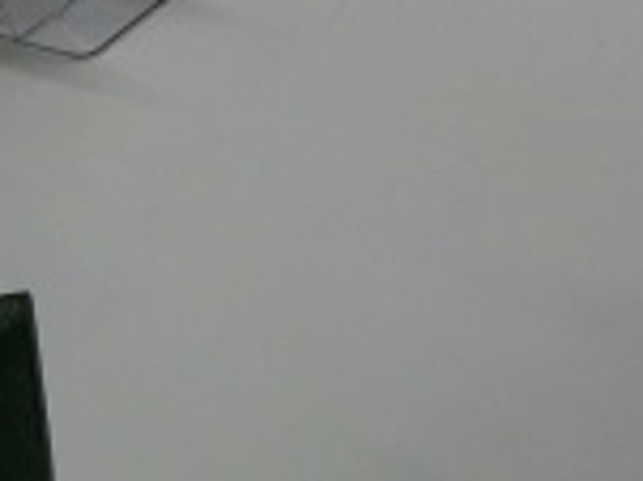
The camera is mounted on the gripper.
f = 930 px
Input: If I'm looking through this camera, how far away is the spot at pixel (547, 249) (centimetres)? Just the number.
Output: 25.9
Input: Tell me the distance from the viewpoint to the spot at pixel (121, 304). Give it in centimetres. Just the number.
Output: 27.5
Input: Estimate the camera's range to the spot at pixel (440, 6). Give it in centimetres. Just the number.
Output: 36.3
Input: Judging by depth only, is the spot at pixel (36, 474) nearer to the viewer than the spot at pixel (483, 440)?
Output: yes
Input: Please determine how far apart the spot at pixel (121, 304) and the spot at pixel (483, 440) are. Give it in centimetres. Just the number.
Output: 11.6
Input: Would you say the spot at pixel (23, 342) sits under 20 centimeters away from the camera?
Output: yes
